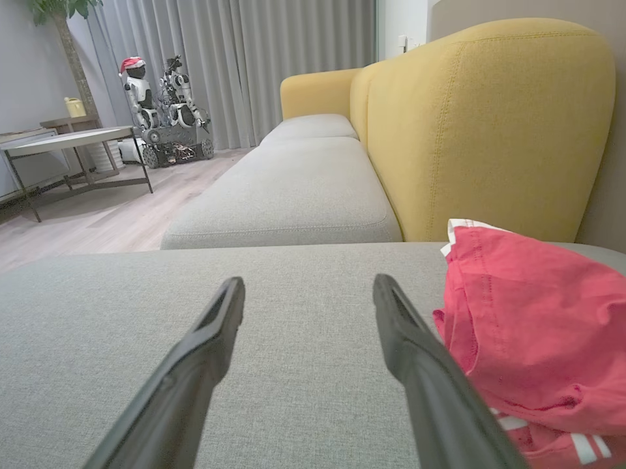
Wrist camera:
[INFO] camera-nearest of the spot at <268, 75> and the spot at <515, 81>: spot at <515, 81>
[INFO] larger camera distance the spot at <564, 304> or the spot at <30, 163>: spot at <30, 163>
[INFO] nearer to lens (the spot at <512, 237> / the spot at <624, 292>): spot at <624, 292>
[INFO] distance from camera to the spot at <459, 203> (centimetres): 60
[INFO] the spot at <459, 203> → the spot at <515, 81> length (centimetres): 20
